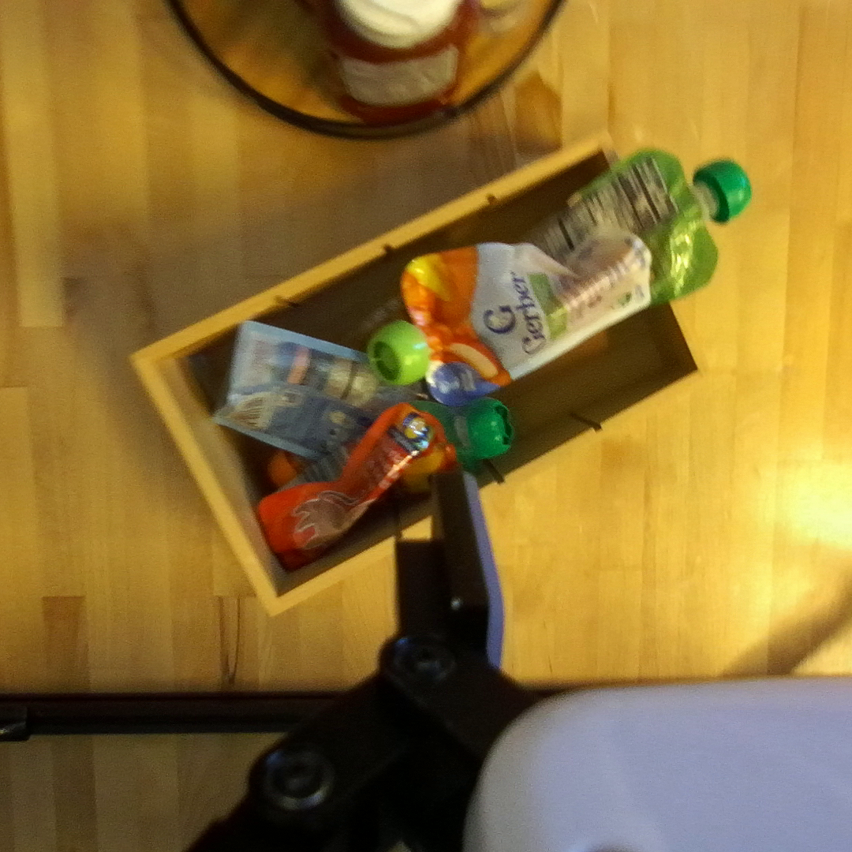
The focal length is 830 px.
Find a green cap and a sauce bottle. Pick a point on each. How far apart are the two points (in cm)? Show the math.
Green cap: pixel (720, 176), depth ≈ 42.2 cm
Sauce bottle: pixel (399, 39), depth ≈ 33.9 cm
Gap across the image ≈ 16.9 cm
Depth gap = 42.2 − 33.9 = 8.3 cm
Distance = √(gap across the image² + depth gap²) = √(16.9² + 8.3²) = 18.8 cm
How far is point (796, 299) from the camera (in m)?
0.52
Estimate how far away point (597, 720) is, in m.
0.08
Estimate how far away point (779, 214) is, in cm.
50.8
